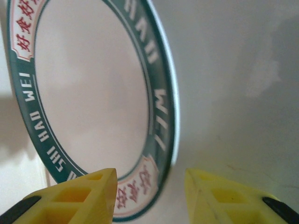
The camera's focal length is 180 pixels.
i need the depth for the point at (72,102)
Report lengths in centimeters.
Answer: Roughly 13.4 centimeters
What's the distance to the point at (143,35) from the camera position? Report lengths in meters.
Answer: Roughly 0.080 meters
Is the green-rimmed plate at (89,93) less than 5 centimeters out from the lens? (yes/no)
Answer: No
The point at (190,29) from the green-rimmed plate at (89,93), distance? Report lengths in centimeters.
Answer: Roughly 7.5 centimeters
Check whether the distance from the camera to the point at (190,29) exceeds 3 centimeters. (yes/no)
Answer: Yes
